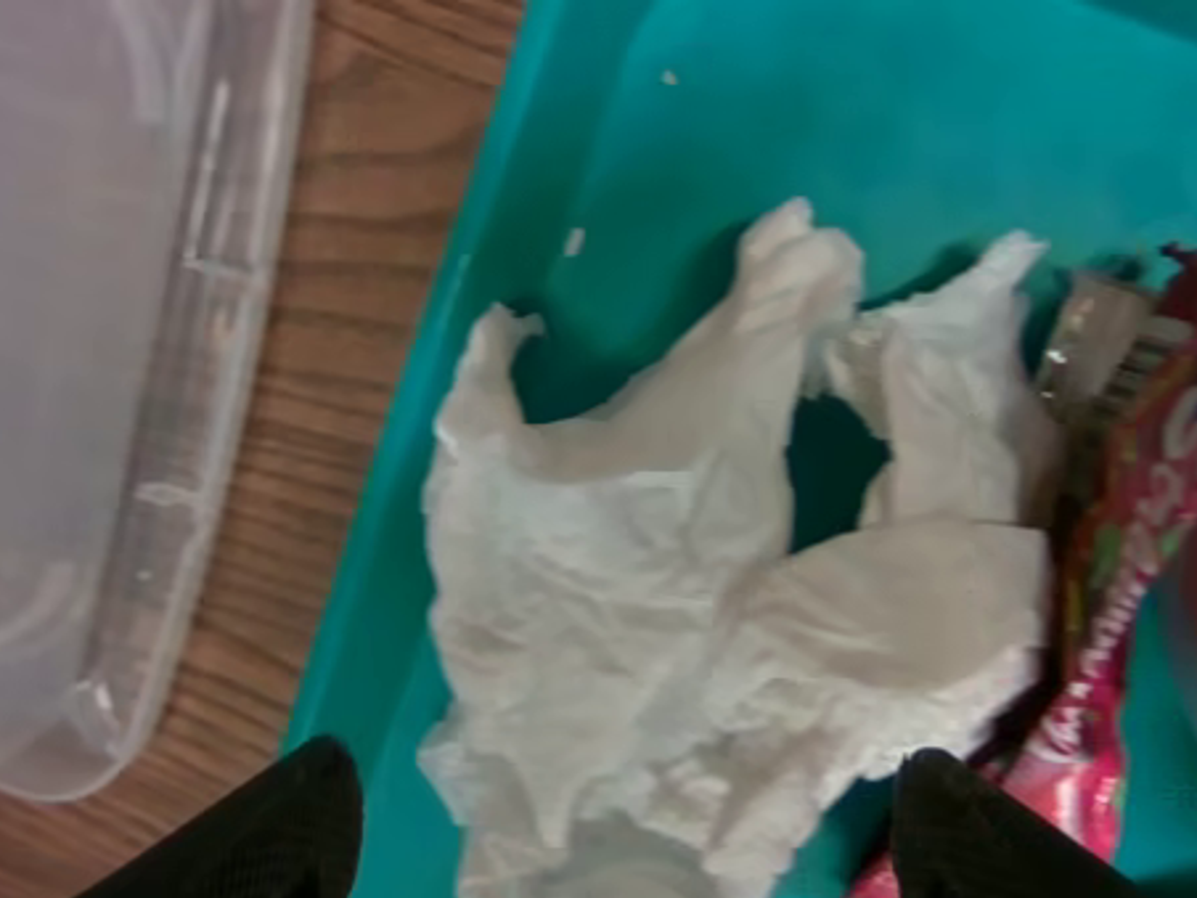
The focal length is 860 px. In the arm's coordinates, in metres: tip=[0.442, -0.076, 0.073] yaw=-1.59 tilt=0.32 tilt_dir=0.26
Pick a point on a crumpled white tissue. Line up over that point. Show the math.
Crumpled white tissue: at (708, 610)
Spot straight below the gripper: (648, 651)
Error right in the image ≈ 0.010 m
Error up in the image ≈ 0.008 m
Image right, in the arm's axes = (cos(yaw), sin(yaw)) = (cos(-1.59), sin(-1.59)) = (-0.019, -1.000)
Image up, in the arm's axes = (-sin(yaw), cos(yaw)) = (1.000, -0.019)
Move = error right · image right + error up · image up = 0.010 · (-0.019, -1.000) + 0.008 · (1.000, -0.019) = (0.008, -0.010) m
Goal = tip + move = (0.442, -0.076) + (0.008, -0.010) = (0.450, -0.086) m
Distance to move = √(0.008² + (-0.010)²) = 0.013 m
Lined up before the move (within 0.02 m)? 0.013 < 0.02, so yes
